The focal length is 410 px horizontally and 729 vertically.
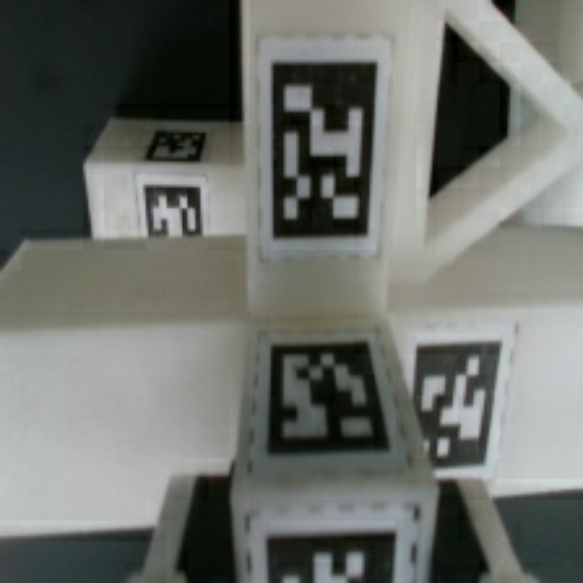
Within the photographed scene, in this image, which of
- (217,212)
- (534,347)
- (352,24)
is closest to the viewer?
(352,24)

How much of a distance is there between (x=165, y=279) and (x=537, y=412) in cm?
10.0

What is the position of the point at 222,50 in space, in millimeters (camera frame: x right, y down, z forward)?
(-31, -57, 176)

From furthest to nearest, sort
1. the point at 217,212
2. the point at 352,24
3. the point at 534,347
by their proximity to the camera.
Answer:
the point at 217,212
the point at 534,347
the point at 352,24

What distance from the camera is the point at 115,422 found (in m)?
0.102

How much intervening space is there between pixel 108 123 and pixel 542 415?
0.172 metres

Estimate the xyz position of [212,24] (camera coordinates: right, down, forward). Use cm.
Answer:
(-3.5, -6.3, 17.5)

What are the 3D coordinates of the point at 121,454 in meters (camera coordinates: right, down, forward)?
(-0.044, 0.024, 0.104)

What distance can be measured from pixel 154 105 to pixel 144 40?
0.015 meters

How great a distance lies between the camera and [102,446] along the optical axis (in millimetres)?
104

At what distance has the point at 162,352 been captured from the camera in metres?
0.099

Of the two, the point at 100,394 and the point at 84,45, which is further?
the point at 84,45

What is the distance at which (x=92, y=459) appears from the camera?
0.342ft

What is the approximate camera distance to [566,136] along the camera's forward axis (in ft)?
0.345

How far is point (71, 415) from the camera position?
0.101m

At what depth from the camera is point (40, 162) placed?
180 mm

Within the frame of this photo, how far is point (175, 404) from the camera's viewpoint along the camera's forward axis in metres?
0.100

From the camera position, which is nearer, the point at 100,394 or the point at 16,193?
the point at 100,394

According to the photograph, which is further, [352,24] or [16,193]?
[16,193]

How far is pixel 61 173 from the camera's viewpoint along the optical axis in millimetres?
181

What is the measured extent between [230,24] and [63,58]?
70 mm

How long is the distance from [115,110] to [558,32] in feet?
0.574
